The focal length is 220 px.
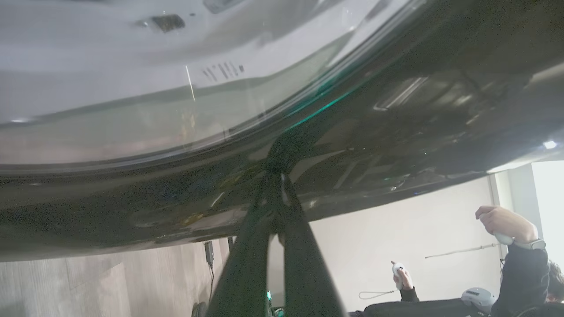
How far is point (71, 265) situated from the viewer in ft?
1.841

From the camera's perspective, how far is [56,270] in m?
0.517

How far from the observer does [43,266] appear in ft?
1.585

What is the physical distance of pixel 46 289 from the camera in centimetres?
48.1
